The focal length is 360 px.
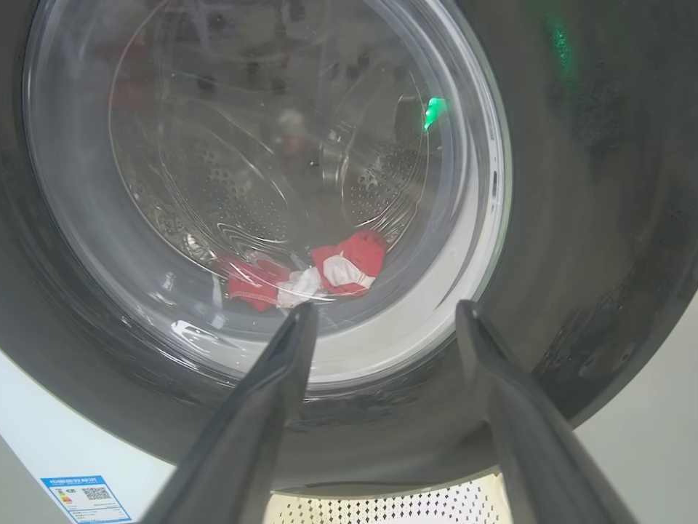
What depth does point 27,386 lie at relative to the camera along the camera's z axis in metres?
0.344

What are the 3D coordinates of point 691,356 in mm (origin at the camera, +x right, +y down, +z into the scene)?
(827, 230, 750)

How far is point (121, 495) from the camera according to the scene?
44.3cm

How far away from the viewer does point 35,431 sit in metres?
0.375

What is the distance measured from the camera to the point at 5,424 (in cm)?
36.9

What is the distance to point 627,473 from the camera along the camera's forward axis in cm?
52.5

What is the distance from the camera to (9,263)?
257 millimetres

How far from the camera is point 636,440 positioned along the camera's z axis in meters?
0.573

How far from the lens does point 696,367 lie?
715mm

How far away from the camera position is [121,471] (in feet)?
1.377
